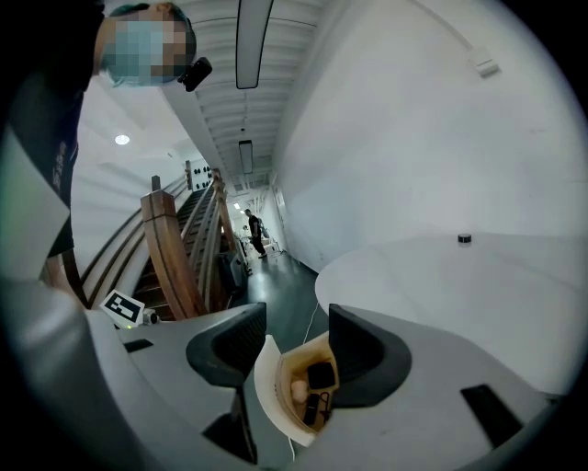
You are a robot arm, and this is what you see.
Which object, the spot at (222,154) or the spot at (250,185), has more distance to the camera?
=> spot at (250,185)
dist the spot at (372,253) to the spot at (250,185)? (Unit: metres) Number only.
=> 4.20
Depth estimate for the spot at (250,150), please. (Unit: metres) Number only.
=> 2.04
What's the range from the camera to the spot at (174,192)? (Unit: metres) Number only.
=> 2.84
Tell me the distance between the camera and the spot at (200,180). (Unit: metres) Number only.
=> 5.24
From the spot at (250,150), how far is the spot at (200,180)? (Unit: metres) Number only.
=> 4.85
